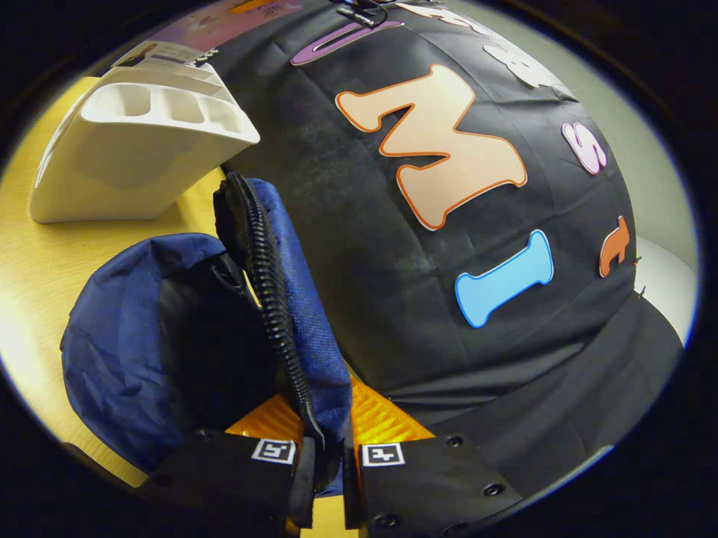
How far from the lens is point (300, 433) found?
68 mm

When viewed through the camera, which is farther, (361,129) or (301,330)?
(361,129)

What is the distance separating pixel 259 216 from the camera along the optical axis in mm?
85

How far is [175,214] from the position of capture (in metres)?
0.275

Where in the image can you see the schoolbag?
[161, 336]

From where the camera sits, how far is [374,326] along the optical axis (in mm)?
536

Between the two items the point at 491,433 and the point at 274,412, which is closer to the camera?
the point at 274,412

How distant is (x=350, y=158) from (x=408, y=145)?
0.121 meters

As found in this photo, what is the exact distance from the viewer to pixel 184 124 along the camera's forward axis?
0.383 ft

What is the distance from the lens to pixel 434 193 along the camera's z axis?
43.4cm

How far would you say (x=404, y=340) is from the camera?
0.536 metres

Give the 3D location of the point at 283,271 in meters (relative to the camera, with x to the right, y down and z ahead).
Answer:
(-0.029, 0.001, 0.089)

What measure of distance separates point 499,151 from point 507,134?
5.8 centimetres

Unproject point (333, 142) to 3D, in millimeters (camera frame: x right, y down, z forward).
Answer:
(-47, -298, 429)

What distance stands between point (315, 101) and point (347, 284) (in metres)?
0.479

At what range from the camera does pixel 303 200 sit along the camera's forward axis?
48.1cm

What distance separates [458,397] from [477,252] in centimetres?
48.7
